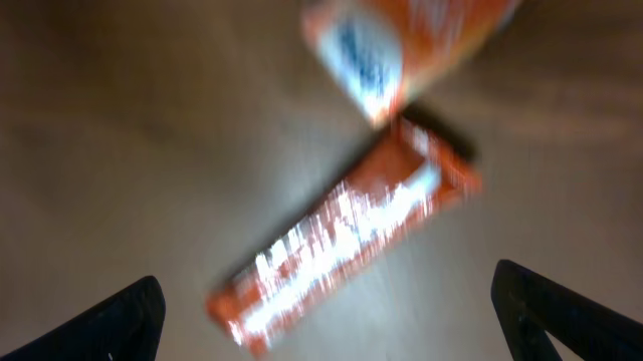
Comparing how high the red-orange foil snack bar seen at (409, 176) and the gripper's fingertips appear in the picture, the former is higher.
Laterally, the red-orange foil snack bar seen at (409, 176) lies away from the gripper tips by 4.1cm right.
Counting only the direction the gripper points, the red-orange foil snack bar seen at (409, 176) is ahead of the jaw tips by 6.2cm.
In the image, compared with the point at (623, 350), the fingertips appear higher.
